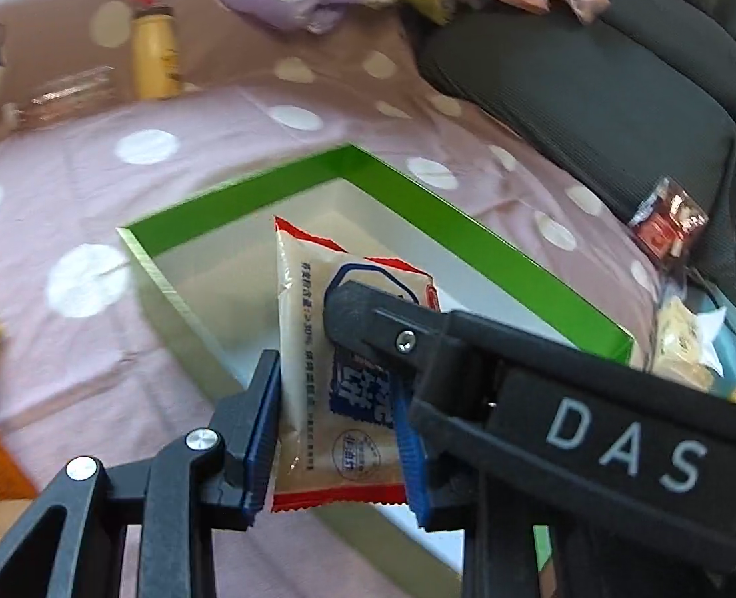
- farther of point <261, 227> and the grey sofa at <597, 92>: the grey sofa at <597, 92>
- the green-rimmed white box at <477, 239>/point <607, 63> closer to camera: the green-rimmed white box at <477, 239>
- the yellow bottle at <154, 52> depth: 42 cm
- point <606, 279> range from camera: 46 cm
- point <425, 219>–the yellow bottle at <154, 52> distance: 44 cm
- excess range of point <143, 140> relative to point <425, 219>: 6 cm
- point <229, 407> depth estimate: 9 cm
